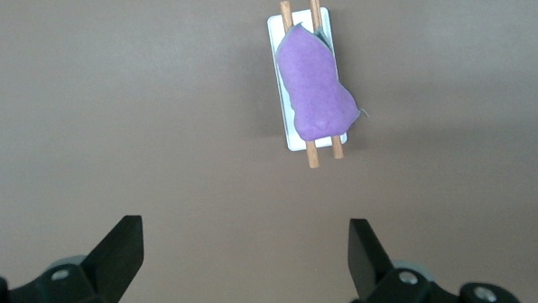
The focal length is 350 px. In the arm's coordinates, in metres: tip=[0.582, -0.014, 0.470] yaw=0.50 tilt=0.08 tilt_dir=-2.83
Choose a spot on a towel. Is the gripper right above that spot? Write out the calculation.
Towel: pixel (314, 91)
Going straight down, the gripper lands at: (283, 121)
Error right in the image ≈ 0.049 m
Error up in the image ≈ 0.056 m
Image right, in the arm's axes = (cos(yaw), sin(yaw)) = (cos(0.50), sin(0.50)) = (0.878, 0.479)
Image up, in the arm's axes = (-sin(yaw), cos(yaw)) = (-0.479, 0.878)
Move = error right · image right + error up · image up = 0.049 · (0.878, 0.479) + 0.056 · (-0.479, 0.878) = (0.016, 0.073) m
New position = tip + move = (0.582, -0.014) + (0.016, 0.073) = (0.598, 0.059) m
Distance to move = √(0.016² + 0.073²) = 0.075 m
Lined up (within 0.02 m)? 0.075 ≥ 0.02, so no
